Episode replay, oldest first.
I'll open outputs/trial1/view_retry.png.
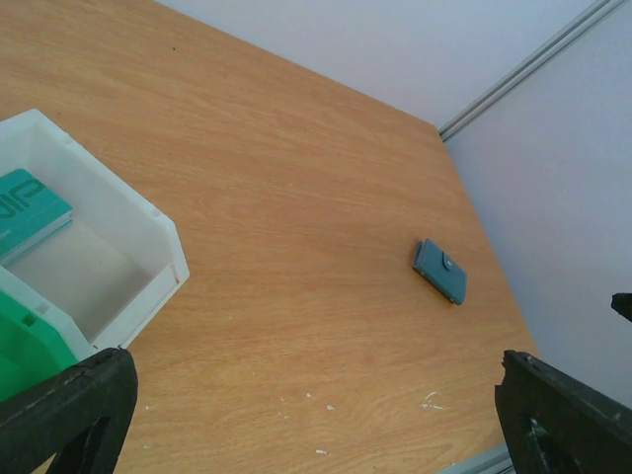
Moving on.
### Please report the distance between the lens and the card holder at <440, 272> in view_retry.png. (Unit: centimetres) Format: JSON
{"estimate_cm": 64.8}

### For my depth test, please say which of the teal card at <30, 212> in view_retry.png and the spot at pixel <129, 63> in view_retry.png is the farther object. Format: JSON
{"estimate": "spot at pixel <129, 63> in view_retry.png"}

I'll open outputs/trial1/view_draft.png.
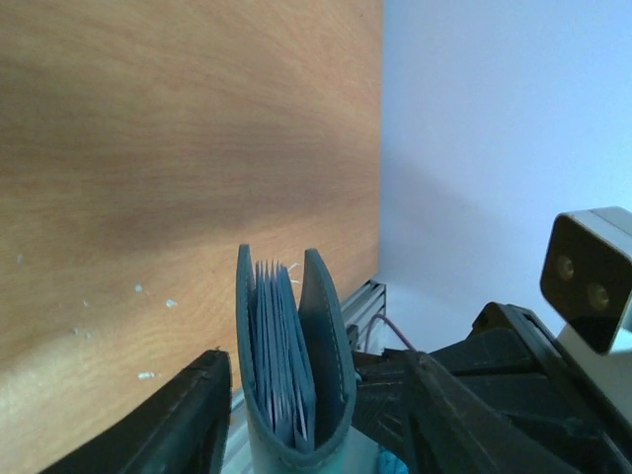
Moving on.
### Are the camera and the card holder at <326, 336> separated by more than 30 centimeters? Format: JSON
{"estimate": false}

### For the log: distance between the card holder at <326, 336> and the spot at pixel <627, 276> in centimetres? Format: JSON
{"estimate_cm": 9.9}

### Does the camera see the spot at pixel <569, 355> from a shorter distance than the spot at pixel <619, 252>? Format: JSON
{"estimate": false}

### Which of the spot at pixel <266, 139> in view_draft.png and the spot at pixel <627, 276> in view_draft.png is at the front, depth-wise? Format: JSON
{"estimate": "spot at pixel <627, 276> in view_draft.png"}

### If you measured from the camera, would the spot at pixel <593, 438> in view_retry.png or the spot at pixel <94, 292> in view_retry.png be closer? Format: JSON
{"estimate": "spot at pixel <593, 438> in view_retry.png"}

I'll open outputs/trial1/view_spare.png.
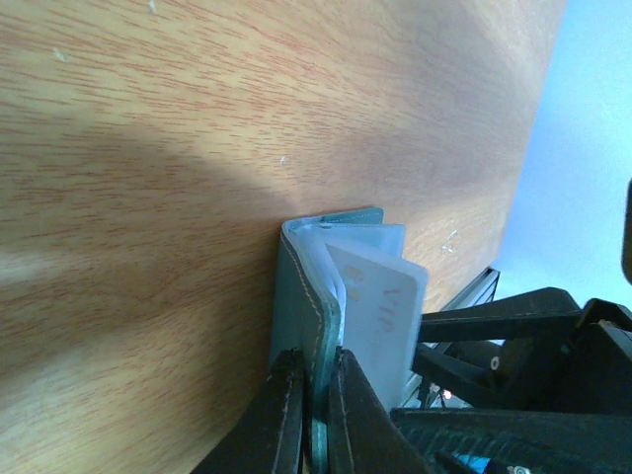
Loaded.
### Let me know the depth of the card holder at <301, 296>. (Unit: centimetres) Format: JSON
{"estimate_cm": 10.4}

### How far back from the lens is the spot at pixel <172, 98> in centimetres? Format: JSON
{"estimate_cm": 9.4}

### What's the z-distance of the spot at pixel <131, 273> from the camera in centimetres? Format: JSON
{"estimate_cm": 9.7}

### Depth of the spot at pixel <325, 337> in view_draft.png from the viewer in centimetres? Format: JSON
{"estimate_cm": 11.2}

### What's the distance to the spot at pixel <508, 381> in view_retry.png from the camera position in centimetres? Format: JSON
{"estimate_cm": 8.8}

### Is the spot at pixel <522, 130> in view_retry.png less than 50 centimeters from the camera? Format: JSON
{"estimate": false}

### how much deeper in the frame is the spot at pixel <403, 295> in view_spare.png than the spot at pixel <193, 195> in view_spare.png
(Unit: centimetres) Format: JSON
{"estimate_cm": 2.0}

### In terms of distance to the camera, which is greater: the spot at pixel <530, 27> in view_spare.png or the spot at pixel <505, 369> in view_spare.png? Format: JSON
{"estimate": "spot at pixel <530, 27> in view_spare.png"}

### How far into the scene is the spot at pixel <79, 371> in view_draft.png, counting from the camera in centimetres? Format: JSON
{"estimate_cm": 19.6}

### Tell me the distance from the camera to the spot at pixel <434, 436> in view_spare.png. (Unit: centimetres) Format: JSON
{"estimate_cm": 11.5}

